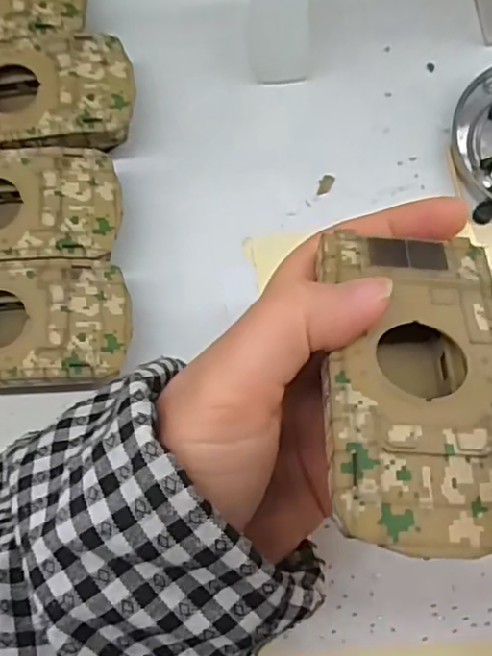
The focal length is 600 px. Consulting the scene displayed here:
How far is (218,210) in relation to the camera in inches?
11.32

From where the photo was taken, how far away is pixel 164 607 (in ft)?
0.46

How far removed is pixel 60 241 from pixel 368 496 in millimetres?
178

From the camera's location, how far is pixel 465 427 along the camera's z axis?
146mm

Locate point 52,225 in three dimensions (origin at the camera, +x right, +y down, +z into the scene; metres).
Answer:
(-0.079, -0.040, 0.260)

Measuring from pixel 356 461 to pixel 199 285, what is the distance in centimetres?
14.6

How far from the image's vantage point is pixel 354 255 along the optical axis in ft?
0.59

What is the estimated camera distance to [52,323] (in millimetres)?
243

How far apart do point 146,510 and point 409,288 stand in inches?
3.77

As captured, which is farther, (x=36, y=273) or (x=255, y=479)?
(x=36, y=273)

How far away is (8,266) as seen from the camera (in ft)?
0.83

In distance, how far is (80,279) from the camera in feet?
0.83

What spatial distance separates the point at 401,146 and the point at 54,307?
174mm

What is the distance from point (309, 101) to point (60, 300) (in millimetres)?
153

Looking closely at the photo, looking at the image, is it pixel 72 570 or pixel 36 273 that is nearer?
pixel 72 570

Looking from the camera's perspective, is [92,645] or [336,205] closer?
[92,645]

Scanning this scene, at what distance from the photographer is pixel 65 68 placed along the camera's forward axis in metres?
0.29

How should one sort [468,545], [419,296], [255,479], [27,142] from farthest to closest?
1. [27,142]
2. [419,296]
3. [255,479]
4. [468,545]

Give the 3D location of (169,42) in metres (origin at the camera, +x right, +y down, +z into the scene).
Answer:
(-0.036, -0.133, 0.321)

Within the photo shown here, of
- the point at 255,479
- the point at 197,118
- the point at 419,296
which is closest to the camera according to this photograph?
the point at 255,479

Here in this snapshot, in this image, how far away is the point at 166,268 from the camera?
0.27 metres

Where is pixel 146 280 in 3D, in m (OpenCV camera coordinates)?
(-0.042, -0.018, 0.264)

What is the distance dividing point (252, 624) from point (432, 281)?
109 millimetres
